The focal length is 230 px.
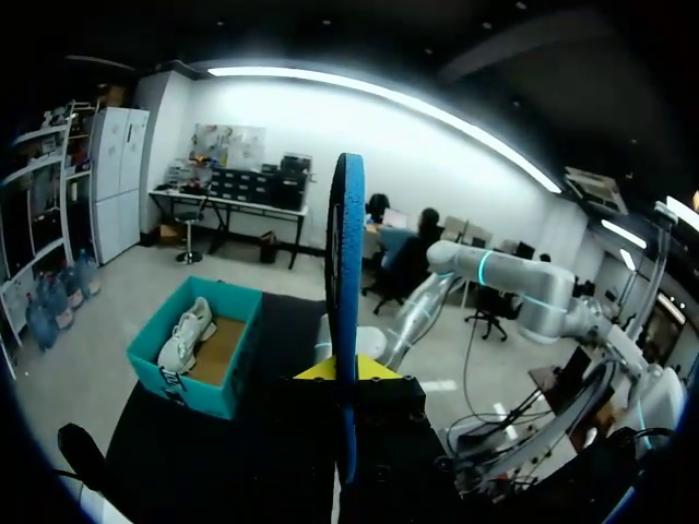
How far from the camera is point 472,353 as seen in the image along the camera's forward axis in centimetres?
213.2

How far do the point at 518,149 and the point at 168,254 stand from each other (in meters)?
5.163

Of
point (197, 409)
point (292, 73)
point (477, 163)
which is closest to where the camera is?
point (197, 409)

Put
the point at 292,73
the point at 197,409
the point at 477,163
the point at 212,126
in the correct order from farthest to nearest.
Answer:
the point at 477,163
the point at 212,126
the point at 292,73
the point at 197,409

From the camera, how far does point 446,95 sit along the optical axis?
86.06 inches

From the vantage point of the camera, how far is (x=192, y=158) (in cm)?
251.9

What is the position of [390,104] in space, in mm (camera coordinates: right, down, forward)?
(544, -2214, 2513)

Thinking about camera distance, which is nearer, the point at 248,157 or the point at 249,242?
the point at 248,157

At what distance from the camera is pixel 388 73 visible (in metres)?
2.077

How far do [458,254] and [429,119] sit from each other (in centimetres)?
295.6

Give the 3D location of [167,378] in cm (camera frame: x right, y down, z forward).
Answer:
(-40.5, 24.5, 34.7)

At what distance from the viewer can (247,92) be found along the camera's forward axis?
2273mm

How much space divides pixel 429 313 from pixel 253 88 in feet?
11.316

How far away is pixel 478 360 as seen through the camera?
2.024 meters

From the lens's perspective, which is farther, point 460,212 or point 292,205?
point 460,212

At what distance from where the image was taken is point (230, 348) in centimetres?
63.4

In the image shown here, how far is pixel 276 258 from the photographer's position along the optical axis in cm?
306.0

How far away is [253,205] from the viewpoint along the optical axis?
8.249 ft

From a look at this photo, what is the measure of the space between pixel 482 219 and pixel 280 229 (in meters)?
3.150

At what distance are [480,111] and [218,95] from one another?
370.1cm

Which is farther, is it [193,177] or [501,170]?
[501,170]

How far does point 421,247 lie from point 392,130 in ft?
5.668

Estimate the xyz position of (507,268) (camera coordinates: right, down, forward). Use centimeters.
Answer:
(37.9, 0.0, 46.3)
